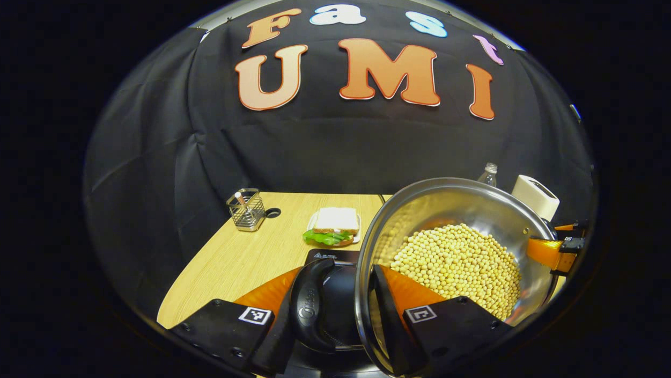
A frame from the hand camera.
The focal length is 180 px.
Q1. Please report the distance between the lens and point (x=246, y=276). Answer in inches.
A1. 11.8

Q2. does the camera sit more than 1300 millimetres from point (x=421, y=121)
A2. No

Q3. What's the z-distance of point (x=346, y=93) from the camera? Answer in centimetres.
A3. 49.2

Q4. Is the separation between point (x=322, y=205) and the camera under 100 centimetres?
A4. Yes

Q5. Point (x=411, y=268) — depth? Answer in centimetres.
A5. 16.0

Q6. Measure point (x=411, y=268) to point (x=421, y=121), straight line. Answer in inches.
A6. 22.2

